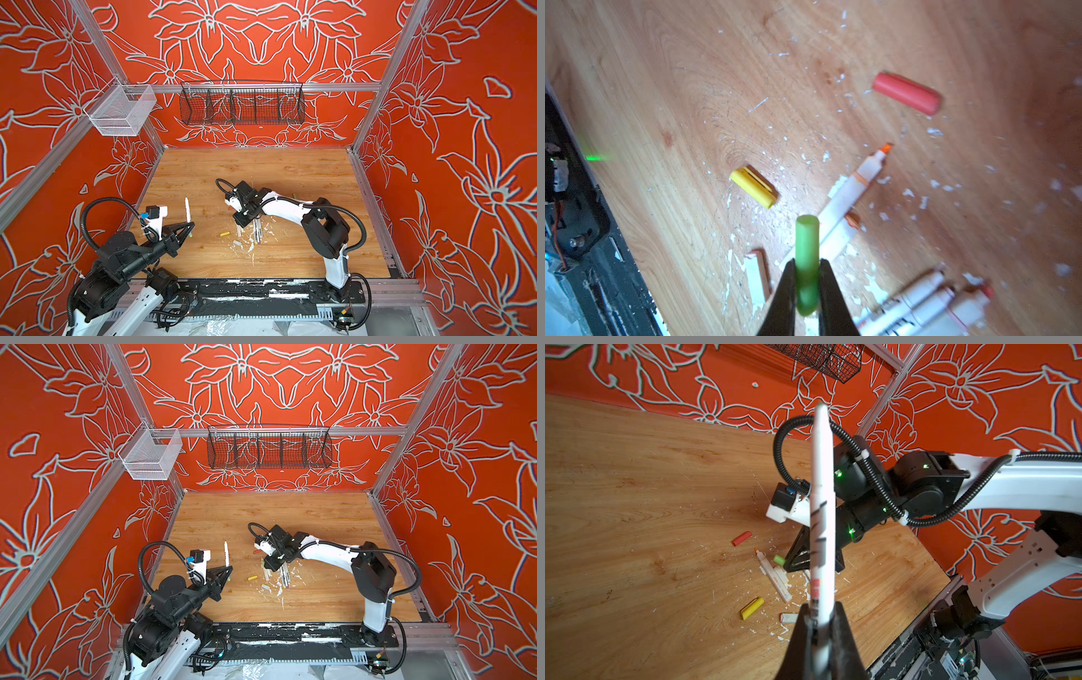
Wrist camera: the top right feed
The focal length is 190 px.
Estimate the green cap @ <807, 238>'s real width, not how big it looks in the image. [centimeters] About 1.1 cm across.
Find the distance between the green cap @ <807, 238> and the camera. [centimeters] I'd say 8.3 cm.
